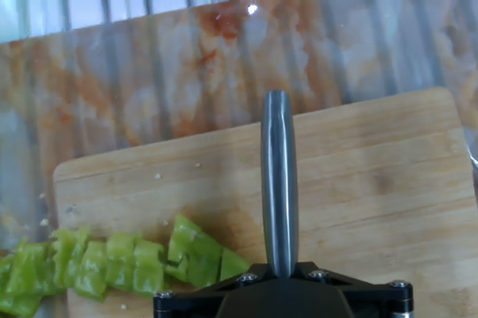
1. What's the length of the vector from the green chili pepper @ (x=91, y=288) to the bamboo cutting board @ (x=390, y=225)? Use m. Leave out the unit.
0.235
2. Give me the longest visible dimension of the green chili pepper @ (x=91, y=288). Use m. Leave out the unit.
0.041
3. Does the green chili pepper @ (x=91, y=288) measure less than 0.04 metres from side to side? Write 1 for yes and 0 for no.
1
